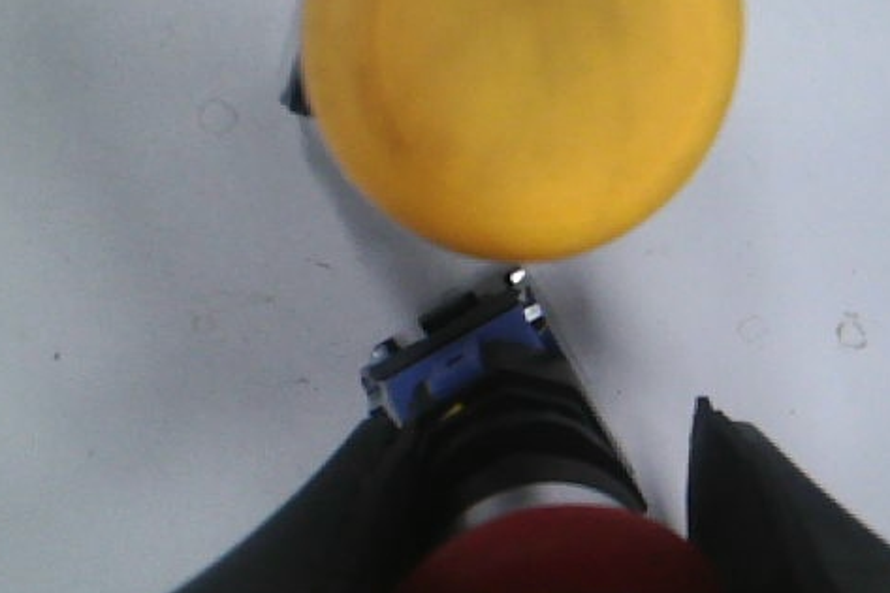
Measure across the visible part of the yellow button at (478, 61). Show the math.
Real span ≈ 3.7 cm
Opposite edges: (303, 61), (738, 61)
Span in pixels = 738 - 303 = 435 px
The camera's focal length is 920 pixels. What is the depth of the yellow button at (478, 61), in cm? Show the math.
Distance from the camera = focal length · real span / span in pixels = 920 · 3.7 / 435 = 7.8 cm
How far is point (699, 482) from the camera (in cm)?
12.6
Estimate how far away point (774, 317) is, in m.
0.183
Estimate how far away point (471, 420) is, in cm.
12.5
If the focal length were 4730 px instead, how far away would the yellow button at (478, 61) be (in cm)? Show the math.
Distance from the camera = focal length · real span / span in pixels = 4730 · 3.7 / 435 = 40.2 cm
